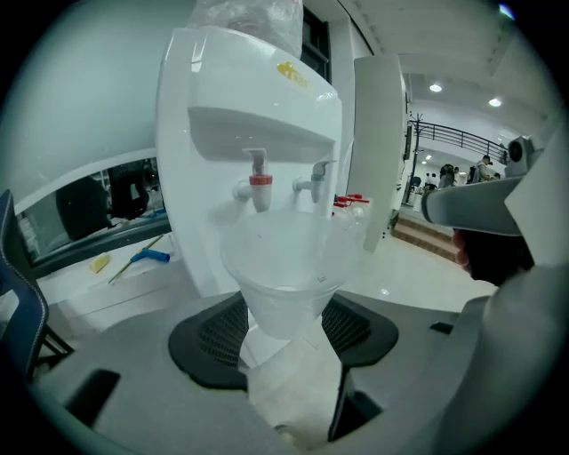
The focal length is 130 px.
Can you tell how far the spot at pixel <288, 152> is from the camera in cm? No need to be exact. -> 19 cm
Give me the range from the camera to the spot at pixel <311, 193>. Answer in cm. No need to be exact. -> 22 cm
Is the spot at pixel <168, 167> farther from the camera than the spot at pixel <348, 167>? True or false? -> false
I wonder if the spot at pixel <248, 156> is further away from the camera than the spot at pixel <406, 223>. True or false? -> false
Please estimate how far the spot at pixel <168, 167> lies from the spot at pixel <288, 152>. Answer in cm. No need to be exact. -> 16 cm
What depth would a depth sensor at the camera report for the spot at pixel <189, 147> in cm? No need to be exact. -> 9 cm
